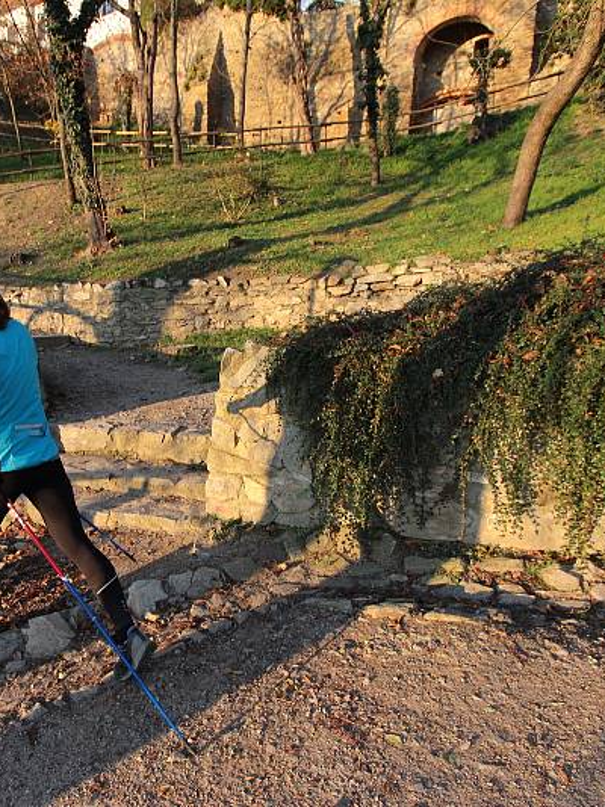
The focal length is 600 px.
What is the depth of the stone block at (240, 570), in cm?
382.0
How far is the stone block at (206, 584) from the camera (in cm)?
369.7
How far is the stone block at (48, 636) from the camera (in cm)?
327.0
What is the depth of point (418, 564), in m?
3.682
